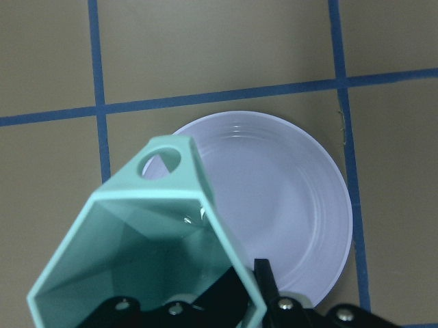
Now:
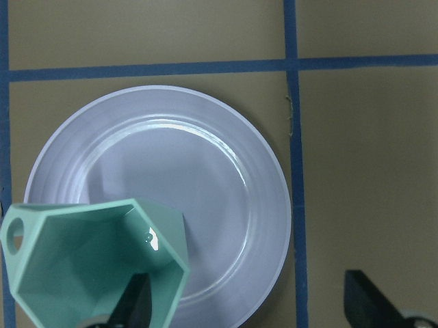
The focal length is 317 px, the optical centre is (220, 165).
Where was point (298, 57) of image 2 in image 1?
[347, 76]
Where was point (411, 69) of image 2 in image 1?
out of view
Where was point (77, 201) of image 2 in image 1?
hidden
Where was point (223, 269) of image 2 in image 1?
[293, 261]
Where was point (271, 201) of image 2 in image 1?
[332, 201]
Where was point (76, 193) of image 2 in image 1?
hidden
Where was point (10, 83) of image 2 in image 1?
[107, 115]
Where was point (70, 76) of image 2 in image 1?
[155, 106]
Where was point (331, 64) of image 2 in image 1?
[376, 80]
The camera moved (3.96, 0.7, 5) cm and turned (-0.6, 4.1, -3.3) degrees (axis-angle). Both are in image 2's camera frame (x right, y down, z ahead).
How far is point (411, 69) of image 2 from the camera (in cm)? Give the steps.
Match in image 1: out of view, so can't triangulate
Depth ≈ 26.0 cm
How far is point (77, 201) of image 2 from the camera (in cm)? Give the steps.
Match in image 1: hidden, so can't triangulate
Depth ≈ 25.4 cm
